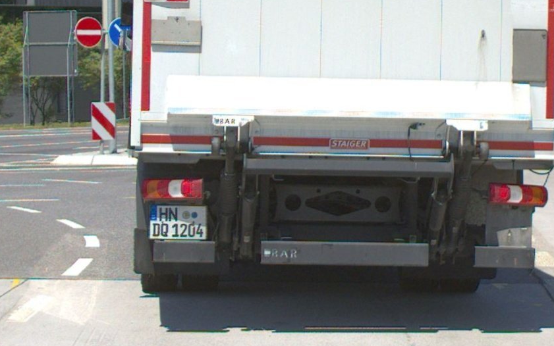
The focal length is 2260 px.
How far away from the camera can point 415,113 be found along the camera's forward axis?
1265 centimetres

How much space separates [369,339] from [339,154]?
122 centimetres

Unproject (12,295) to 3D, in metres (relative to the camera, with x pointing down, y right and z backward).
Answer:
(0.84, -1.81, -15.50)

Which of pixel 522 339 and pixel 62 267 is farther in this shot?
pixel 62 267

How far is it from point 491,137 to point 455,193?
2.22 m

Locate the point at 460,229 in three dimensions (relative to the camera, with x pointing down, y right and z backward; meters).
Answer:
(0.32, 1.05, -12.97)

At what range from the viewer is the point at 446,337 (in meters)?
13.4

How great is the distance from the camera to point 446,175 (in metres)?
12.8

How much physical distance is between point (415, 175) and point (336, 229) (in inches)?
31.9

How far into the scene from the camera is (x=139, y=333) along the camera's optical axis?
13430 millimetres

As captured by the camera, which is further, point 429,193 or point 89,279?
point 89,279

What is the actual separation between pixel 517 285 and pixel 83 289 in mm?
3143

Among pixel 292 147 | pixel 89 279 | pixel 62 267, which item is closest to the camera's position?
pixel 292 147

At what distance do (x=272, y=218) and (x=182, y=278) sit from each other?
73 cm

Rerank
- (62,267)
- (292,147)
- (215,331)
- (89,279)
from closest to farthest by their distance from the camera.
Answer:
(292,147) → (215,331) → (89,279) → (62,267)

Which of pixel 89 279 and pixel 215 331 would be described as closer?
pixel 215 331

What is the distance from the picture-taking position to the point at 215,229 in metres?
12.9

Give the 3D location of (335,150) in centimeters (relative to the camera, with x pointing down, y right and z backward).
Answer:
(-12, 33, -1274)

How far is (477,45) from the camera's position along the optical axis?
12.7 m

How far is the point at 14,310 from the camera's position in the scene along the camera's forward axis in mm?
14579

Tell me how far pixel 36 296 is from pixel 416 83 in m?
4.03

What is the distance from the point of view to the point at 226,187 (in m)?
15.1

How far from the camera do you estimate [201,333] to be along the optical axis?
13.4 metres
